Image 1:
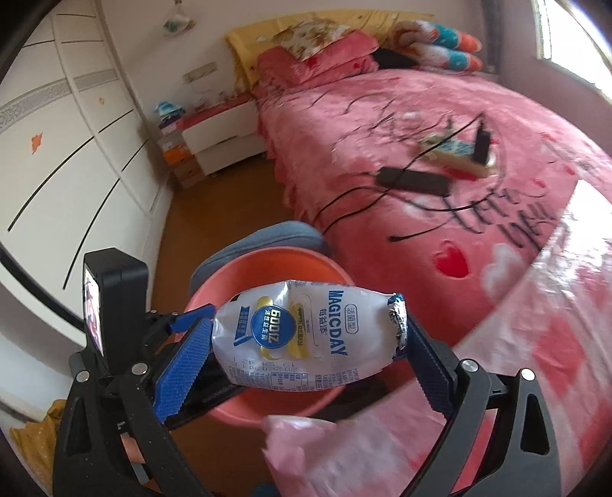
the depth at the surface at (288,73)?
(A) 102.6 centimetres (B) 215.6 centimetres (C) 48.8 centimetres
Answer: (A) 102.6 centimetres
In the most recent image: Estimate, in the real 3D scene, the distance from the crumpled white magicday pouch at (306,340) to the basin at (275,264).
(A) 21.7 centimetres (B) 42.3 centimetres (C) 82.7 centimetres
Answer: (A) 21.7 centimetres
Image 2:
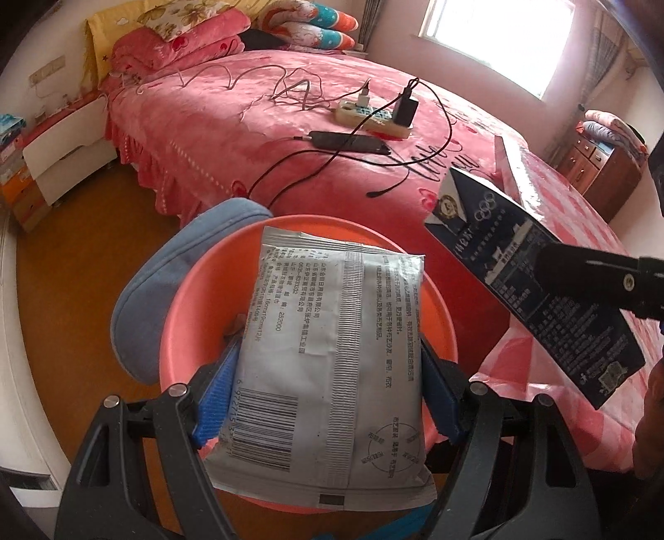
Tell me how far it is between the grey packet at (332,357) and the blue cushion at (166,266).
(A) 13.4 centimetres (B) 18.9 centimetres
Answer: (B) 18.9 centimetres
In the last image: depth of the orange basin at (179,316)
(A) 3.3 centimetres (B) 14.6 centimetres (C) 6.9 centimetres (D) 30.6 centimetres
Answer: (B) 14.6 centimetres
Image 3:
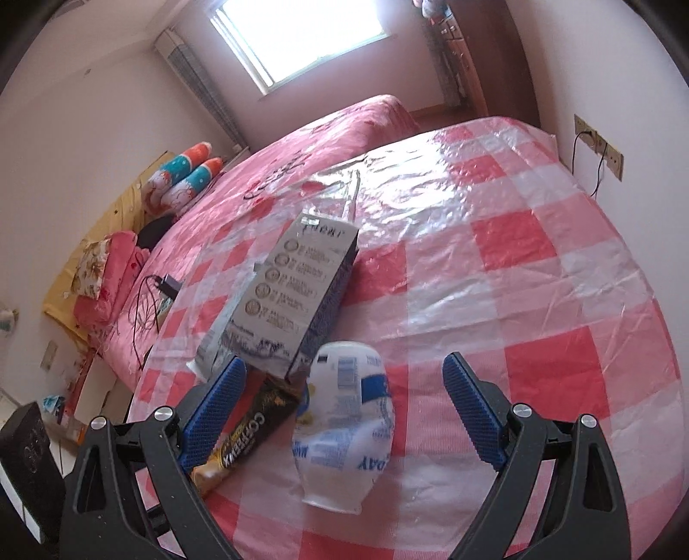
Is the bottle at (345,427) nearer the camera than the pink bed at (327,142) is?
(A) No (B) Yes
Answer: (B) Yes
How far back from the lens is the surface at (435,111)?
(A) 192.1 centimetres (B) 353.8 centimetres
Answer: (A) 192.1 centimetres
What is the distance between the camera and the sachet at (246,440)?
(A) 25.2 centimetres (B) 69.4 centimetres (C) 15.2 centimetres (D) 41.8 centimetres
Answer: (C) 15.2 centimetres
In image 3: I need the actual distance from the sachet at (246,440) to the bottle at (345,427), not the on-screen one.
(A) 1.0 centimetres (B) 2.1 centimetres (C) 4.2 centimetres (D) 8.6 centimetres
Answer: (D) 8.6 centimetres
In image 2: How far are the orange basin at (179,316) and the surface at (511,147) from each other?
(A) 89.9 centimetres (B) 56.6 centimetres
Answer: (B) 56.6 centimetres
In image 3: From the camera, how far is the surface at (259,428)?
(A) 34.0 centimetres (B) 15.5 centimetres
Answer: (B) 15.5 centimetres
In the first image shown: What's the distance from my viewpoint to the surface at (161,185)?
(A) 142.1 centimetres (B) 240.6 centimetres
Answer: (A) 142.1 centimetres
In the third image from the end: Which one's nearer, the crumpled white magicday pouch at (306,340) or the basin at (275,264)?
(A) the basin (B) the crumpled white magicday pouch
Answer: (B) the crumpled white magicday pouch
